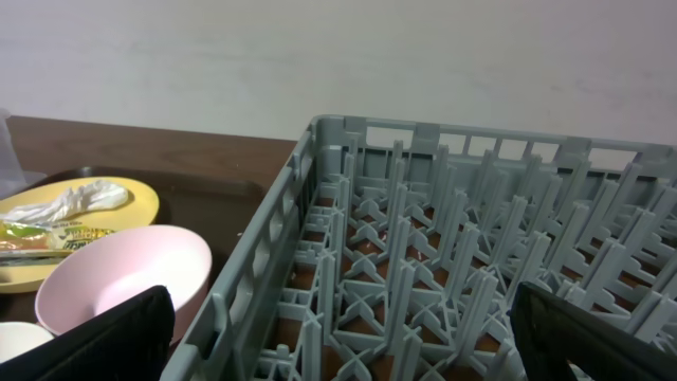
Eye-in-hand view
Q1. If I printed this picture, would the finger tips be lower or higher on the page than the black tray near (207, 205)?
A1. lower

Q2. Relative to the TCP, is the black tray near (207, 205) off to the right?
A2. nope

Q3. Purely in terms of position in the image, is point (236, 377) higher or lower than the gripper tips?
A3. lower

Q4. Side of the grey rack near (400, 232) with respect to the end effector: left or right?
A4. right

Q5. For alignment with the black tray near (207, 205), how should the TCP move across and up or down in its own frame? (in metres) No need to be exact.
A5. left 0.16; down 0.13

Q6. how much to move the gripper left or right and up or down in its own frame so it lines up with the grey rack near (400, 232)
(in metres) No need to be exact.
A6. right 0.05; down 0.07

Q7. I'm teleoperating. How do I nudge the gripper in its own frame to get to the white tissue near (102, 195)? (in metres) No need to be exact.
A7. left 0.28; down 0.10; forward 0.29

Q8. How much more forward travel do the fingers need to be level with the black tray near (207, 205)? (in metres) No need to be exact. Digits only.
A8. 0.31

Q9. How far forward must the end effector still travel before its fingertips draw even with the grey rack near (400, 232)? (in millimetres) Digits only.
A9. 160

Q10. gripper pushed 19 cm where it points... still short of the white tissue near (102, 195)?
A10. yep

